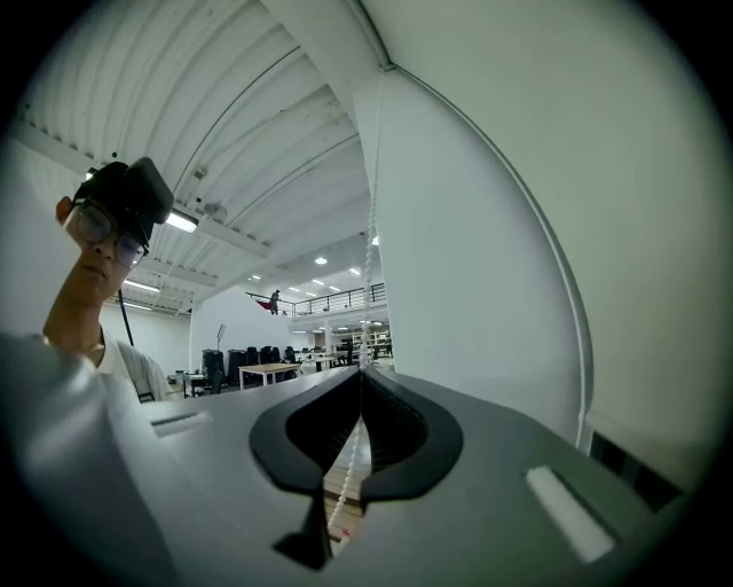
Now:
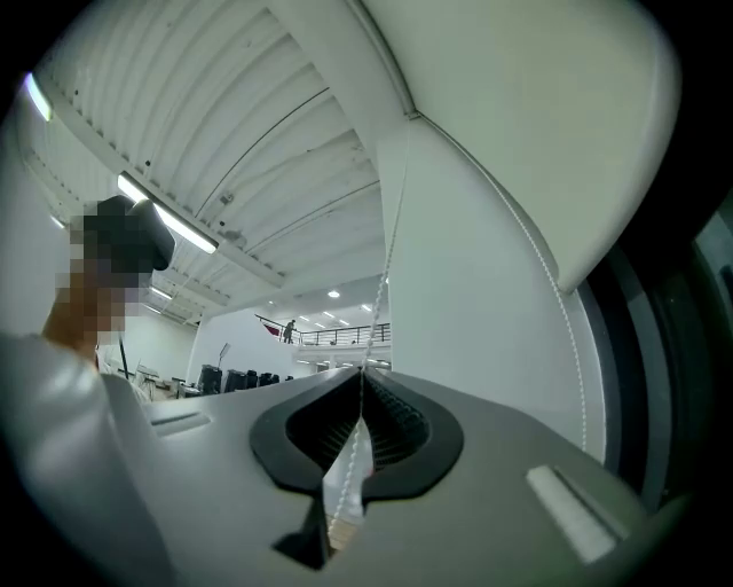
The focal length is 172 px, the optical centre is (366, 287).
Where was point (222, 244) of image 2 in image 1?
[202, 221]
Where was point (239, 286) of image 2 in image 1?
[225, 263]
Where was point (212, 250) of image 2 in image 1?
[193, 228]
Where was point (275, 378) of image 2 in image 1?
[275, 351]
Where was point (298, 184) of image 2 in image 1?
[273, 146]
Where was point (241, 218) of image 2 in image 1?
[217, 190]
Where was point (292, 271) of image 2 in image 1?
[276, 238]
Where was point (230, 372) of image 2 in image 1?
[231, 351]
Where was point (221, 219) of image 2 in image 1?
[197, 195]
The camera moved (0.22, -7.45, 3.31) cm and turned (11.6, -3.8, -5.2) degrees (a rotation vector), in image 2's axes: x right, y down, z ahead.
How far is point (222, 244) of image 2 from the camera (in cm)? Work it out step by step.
Match in image 1: (202, 221)
Lens distortion: too large to triangulate
Depth ~ 154.3 cm
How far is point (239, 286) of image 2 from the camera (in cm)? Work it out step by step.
Match in image 1: (225, 263)
Lens distortion: too large to triangulate
Depth ~ 250.8 cm
